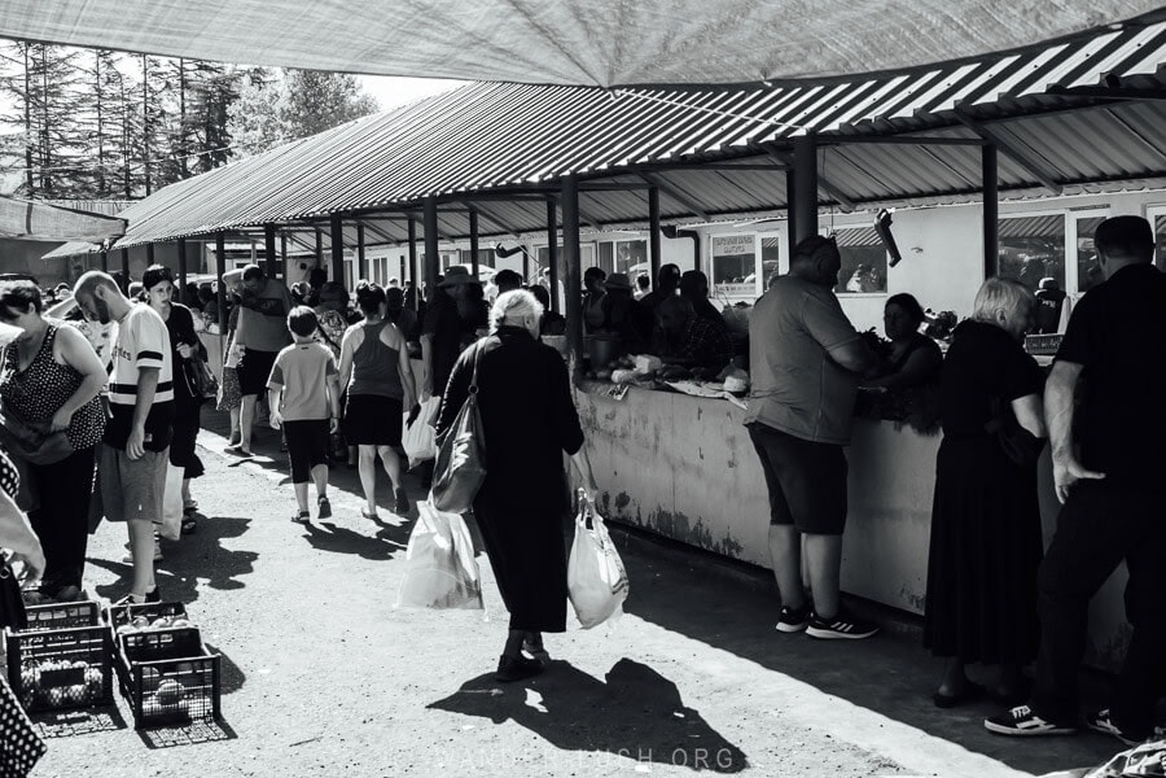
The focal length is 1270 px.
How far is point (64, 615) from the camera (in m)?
6.227
